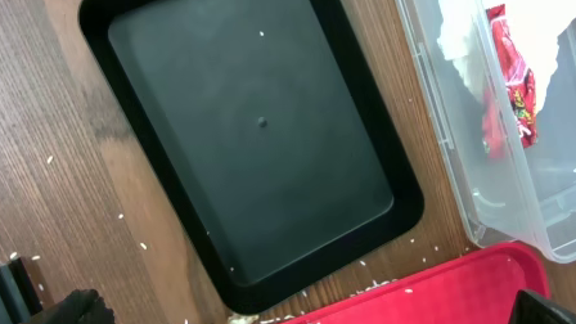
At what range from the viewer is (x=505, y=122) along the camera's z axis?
0.29 meters

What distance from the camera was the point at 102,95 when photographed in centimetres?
33.6

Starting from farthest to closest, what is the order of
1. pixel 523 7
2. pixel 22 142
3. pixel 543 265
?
pixel 543 265 → pixel 523 7 → pixel 22 142

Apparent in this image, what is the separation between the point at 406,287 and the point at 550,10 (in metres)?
0.29

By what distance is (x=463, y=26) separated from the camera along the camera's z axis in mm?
346

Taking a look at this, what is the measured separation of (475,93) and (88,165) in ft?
1.11

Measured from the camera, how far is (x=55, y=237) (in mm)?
336

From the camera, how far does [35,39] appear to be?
32.6 centimetres

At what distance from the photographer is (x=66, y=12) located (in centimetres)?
32.8

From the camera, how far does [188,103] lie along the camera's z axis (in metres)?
0.35

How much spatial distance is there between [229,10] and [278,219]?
18.1 centimetres

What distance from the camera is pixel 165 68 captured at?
0.34 m

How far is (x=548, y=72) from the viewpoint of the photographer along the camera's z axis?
37.6 cm

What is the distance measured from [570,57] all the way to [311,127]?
0.28m

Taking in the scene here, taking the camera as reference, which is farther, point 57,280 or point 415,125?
point 415,125

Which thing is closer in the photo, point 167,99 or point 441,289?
point 167,99

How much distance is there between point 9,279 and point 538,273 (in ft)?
1.53

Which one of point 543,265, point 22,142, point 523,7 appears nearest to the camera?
point 22,142

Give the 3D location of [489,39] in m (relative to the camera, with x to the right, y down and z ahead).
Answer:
(0.142, -0.087, 0.287)

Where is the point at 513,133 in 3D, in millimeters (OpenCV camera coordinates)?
(160, -20, 286)

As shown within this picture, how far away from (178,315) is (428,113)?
288 mm

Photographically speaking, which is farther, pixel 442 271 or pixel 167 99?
pixel 442 271

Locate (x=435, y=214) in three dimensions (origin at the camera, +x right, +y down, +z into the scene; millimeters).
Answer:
(142, 50, 393)
